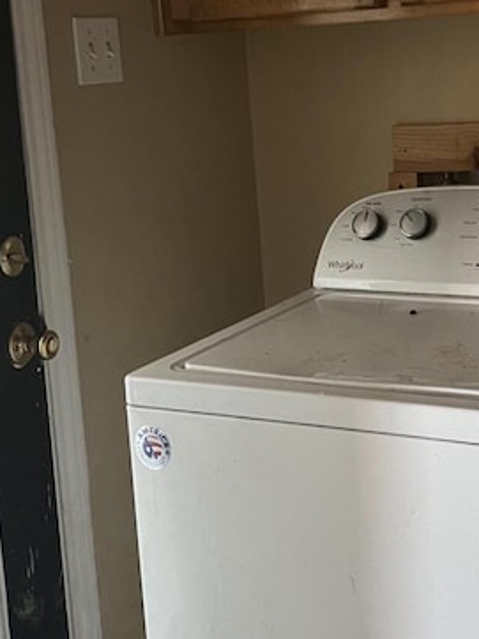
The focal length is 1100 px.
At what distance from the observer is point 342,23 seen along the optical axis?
1.92m

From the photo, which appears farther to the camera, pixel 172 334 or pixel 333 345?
pixel 172 334

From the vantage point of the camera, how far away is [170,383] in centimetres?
144

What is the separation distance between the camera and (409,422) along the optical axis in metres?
1.26

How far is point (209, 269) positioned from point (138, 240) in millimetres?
210

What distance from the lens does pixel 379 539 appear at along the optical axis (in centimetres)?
131

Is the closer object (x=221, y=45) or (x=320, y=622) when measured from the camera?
(x=320, y=622)

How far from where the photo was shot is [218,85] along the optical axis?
2.14 metres

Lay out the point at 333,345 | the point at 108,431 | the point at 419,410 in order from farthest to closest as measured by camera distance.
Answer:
the point at 108,431 → the point at 333,345 → the point at 419,410

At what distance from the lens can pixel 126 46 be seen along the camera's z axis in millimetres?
1922

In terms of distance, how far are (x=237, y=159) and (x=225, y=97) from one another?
128 mm

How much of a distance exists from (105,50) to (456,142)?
65 centimetres

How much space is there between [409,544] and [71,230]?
2.76ft

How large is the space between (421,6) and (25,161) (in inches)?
26.4

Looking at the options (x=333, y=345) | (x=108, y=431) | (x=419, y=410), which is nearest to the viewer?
(x=419, y=410)

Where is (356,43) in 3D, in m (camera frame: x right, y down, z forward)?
(0.22, -0.53, 2.05)

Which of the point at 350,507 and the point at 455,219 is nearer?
the point at 350,507

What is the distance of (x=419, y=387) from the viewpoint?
1302mm

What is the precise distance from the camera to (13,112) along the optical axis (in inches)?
68.3

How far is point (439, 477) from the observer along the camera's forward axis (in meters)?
1.25

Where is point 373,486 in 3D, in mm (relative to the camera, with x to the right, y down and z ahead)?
(158, 195, 1301)

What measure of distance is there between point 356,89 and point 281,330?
26.1 inches

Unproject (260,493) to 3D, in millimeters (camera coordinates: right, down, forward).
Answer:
(28, 213, 1389)
